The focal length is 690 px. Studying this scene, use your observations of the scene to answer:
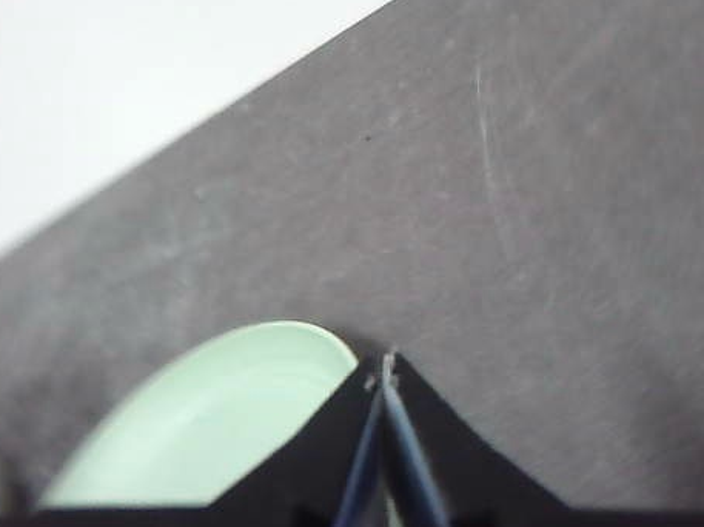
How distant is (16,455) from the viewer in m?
0.471

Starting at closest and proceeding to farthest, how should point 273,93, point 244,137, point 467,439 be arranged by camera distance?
point 467,439
point 244,137
point 273,93

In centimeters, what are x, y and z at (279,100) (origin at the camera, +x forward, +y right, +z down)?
(69.3, -7.2, -16.3)

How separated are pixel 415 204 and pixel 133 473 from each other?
0.209 m

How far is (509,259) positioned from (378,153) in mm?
185

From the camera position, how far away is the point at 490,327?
299 millimetres

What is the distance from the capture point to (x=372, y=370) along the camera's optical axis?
4.81 inches

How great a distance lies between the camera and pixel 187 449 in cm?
35.7

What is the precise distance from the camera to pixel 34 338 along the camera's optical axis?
60.6 centimetres

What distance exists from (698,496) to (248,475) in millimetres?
166

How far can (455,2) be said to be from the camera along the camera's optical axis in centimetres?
60.7

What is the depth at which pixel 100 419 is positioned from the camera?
0.441 m

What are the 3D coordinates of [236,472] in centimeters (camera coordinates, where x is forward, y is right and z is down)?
(32.5, -5.3, 9.5)

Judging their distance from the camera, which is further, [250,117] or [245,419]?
[250,117]

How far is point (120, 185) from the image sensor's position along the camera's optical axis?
803 mm

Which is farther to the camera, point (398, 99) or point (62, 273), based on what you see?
point (62, 273)

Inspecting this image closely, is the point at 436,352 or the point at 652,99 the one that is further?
the point at 652,99

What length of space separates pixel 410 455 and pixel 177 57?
28.32 inches

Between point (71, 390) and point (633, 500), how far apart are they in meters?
0.394

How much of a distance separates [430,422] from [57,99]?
0.763m

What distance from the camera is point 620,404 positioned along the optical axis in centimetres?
23.7

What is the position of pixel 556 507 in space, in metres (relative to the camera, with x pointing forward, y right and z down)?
(0.080, 0.023, 0.028)

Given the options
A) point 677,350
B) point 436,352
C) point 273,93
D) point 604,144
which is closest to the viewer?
point 677,350
